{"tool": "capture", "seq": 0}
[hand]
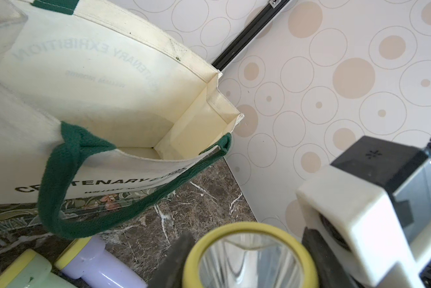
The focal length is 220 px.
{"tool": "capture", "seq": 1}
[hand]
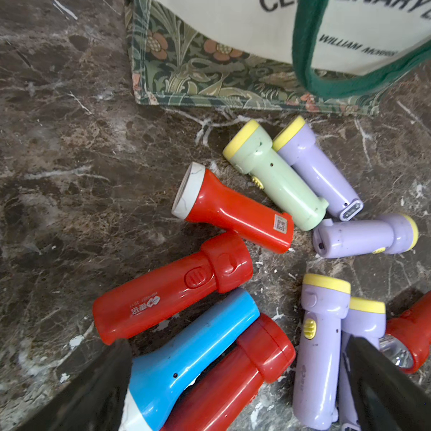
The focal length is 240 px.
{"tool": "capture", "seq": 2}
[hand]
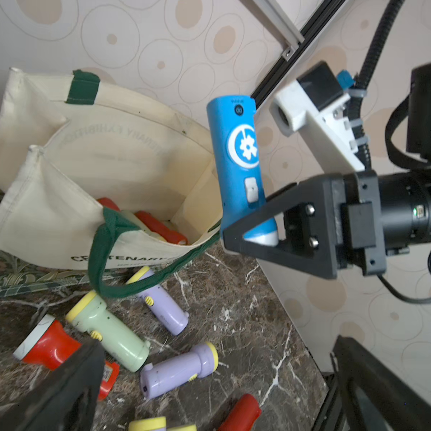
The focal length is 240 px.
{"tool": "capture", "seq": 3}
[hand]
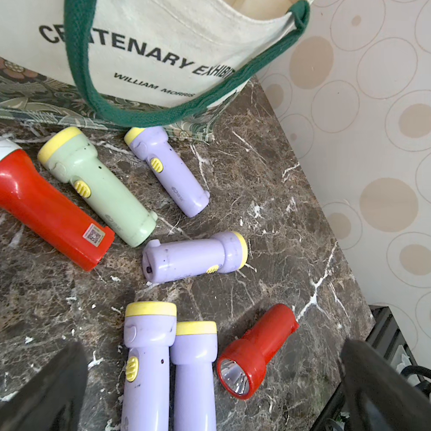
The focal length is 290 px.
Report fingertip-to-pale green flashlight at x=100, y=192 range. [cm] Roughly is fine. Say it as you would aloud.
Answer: Twenty-one centimetres.
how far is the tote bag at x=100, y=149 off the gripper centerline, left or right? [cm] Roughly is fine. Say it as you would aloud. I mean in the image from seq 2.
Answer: Eighteen centimetres to the left.
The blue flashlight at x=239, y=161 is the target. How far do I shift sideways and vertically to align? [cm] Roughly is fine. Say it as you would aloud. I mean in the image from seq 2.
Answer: Two centimetres to the right, four centimetres up.
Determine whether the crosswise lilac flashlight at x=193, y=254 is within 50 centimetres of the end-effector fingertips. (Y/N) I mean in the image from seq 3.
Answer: Y.
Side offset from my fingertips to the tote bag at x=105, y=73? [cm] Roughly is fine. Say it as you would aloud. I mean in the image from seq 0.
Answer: Twenty-one centimetres to the left.
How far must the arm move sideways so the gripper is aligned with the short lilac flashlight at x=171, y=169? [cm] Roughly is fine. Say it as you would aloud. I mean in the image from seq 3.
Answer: Five centimetres to the left.
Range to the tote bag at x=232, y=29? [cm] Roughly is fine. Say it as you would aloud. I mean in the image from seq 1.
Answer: Seventeen centimetres.
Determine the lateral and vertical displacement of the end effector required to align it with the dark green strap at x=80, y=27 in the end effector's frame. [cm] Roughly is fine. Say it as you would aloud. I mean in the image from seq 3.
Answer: Seven centimetres to the left, nine centimetres up.
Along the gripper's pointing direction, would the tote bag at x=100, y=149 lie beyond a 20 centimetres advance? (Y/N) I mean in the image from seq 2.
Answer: Y.
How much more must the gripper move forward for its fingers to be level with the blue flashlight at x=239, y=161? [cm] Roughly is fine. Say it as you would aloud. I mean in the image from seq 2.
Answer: Twelve centimetres.
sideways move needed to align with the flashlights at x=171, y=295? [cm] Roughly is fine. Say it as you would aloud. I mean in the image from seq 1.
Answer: Five centimetres to the left.
